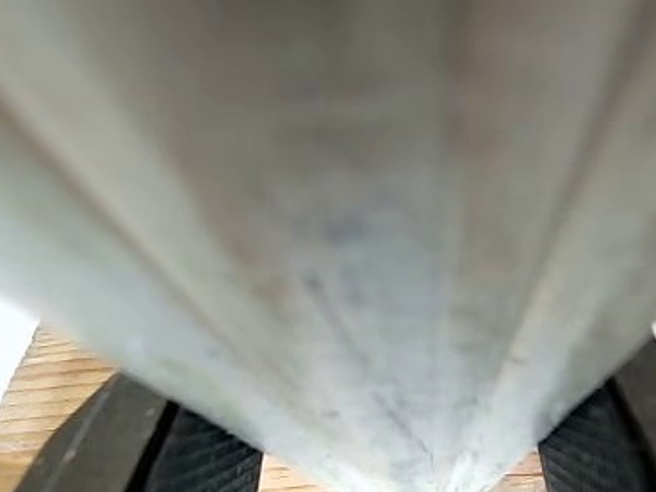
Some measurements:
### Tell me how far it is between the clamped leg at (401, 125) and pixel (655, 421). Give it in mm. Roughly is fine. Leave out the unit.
45

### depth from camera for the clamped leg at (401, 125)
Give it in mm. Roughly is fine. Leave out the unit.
41

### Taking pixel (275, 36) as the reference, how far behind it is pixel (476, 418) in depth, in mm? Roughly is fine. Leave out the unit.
31

